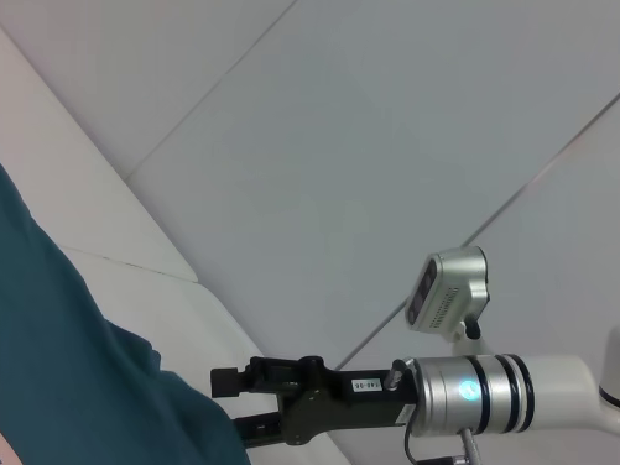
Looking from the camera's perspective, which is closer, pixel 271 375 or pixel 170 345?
pixel 271 375

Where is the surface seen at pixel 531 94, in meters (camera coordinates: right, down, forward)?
(0.247, -0.155, 0.851)

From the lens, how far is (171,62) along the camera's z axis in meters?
0.997

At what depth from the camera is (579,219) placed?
2.689 ft

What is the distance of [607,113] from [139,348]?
1.823 feet

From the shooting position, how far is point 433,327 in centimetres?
62.4

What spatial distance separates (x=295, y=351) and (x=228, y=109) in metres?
0.321

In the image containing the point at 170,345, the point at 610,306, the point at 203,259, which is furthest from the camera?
the point at 203,259

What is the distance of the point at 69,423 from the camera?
44.9 centimetres

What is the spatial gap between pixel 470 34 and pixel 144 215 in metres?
0.449

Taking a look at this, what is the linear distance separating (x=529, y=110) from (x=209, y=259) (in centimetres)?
41.6

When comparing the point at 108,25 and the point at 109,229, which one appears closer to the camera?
the point at 109,229

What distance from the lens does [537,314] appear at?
82.1cm

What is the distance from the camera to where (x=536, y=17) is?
33.92 inches

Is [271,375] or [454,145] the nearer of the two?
[271,375]

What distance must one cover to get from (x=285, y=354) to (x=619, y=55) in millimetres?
499

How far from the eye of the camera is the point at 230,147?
95.5 centimetres

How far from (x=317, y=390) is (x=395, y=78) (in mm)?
476

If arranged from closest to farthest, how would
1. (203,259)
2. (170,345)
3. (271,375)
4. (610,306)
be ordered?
(271,375) < (170,345) < (610,306) < (203,259)

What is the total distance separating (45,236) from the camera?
61.5cm

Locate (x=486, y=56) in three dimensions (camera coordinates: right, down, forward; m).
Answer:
(0.203, -0.203, 0.873)

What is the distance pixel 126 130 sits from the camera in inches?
39.48

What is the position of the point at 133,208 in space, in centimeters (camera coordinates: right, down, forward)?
(-21.7, -3.0, 92.1)
